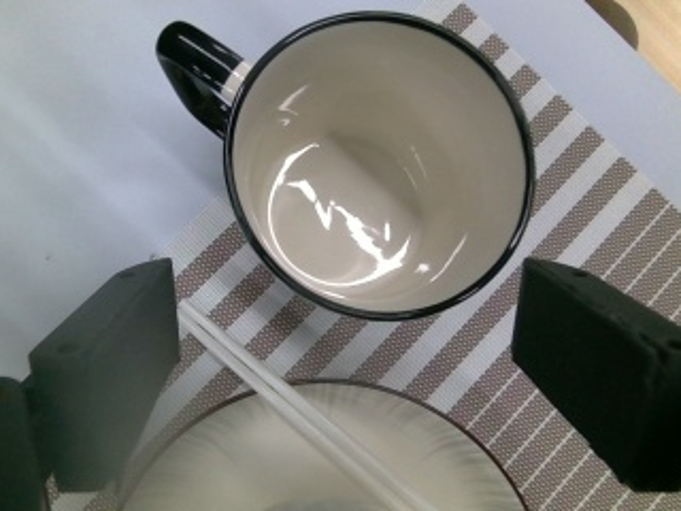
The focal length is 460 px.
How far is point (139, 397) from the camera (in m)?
0.08
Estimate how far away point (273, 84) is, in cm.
14.2
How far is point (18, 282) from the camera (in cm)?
21.5
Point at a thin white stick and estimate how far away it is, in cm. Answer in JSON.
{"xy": [281, 411], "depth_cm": 18.1}
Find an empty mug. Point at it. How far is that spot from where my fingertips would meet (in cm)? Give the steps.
Where the fingertips would meet: at (342, 282), depth ≈ 11.2 cm
Empty mug: at (377, 160), depth ≈ 22.8 cm
Forward = object depth − fingertip depth = 22.8 − 11.2 = 11.6 cm
Right of the fingertips ≈ 2.7 cm
Down from the fingertips ≈ -5.3 cm
Straight-line distance = √(forward² + right² + down²) = √(11.6² + 2.7² + (-5.3)²) = 13.0 cm
